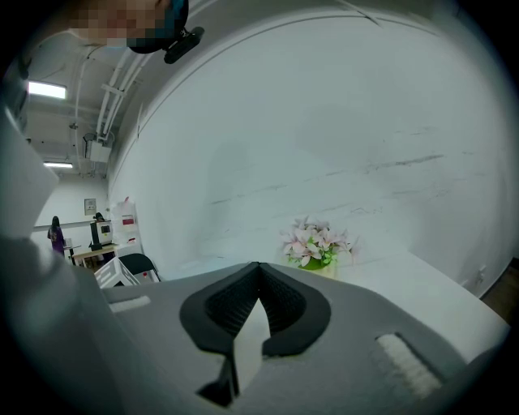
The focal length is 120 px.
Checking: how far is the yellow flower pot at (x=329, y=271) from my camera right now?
about 10.1 in
